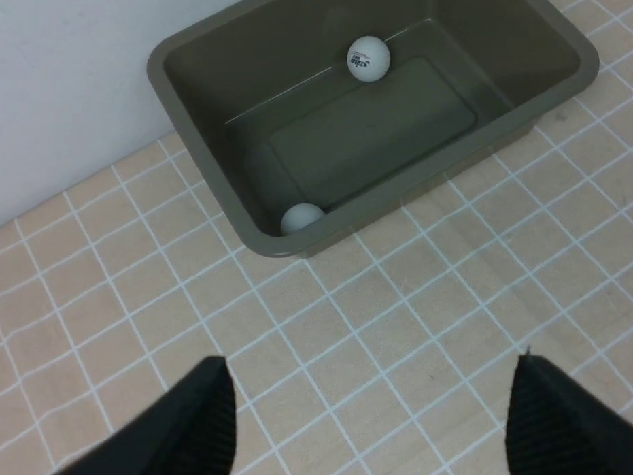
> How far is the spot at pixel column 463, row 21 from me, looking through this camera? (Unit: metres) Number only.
0.578
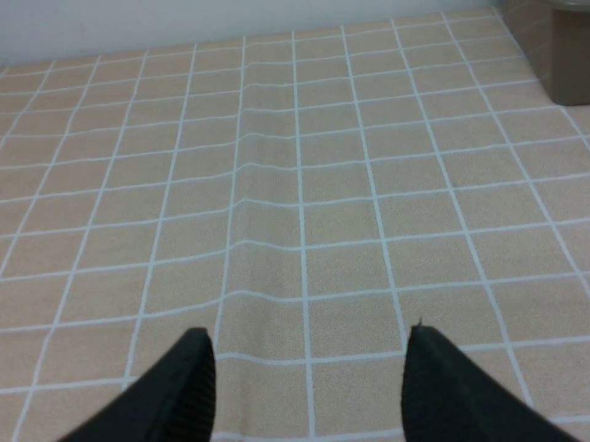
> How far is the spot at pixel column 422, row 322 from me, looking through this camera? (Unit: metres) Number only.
0.279
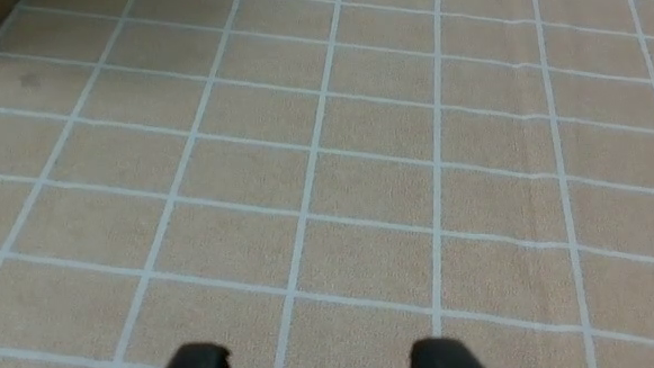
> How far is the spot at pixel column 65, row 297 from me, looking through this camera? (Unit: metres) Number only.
0.320
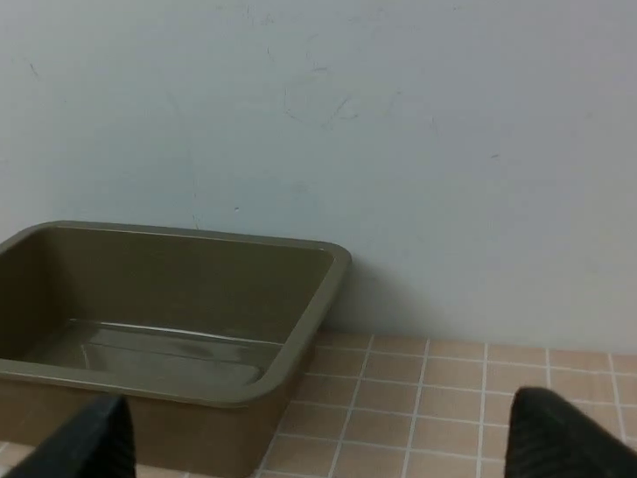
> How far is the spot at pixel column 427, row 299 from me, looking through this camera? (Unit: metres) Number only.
0.676
